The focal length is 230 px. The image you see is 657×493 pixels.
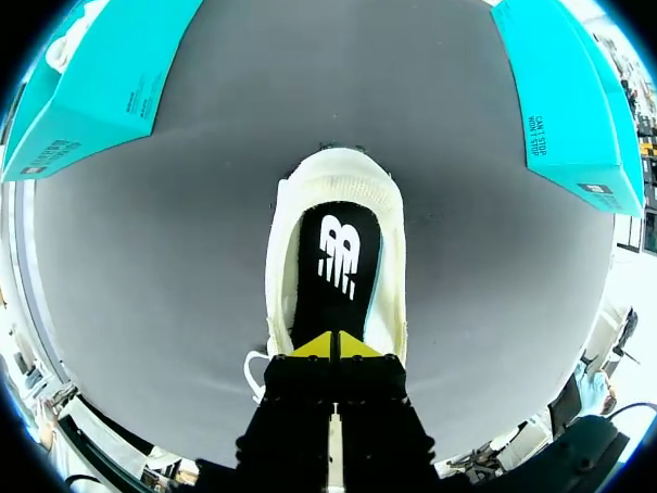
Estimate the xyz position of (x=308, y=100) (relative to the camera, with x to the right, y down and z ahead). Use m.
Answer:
(-0.018, -0.127, 0.169)

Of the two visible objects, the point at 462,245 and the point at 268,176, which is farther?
the point at 462,245

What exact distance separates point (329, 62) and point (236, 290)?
232 mm

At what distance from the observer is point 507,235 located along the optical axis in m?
0.205

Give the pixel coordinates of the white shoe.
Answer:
(339,175)

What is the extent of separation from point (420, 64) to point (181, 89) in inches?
9.64

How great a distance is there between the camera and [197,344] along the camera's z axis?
21.1cm

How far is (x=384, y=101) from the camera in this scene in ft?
0.565

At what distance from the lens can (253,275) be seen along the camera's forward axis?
0.198 m

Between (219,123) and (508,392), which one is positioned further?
(508,392)

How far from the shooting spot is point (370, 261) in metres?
0.154

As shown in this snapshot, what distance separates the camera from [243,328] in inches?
8.20

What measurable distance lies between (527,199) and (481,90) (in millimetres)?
142

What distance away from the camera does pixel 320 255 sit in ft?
0.525

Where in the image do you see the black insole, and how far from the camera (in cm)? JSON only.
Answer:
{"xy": [337, 266], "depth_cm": 15.9}

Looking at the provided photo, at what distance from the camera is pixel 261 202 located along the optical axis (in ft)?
0.608

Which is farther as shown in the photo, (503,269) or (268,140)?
(503,269)

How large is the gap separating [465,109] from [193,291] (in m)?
0.336

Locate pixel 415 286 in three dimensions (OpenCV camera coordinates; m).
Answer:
(0.084, 0.039, 0.209)
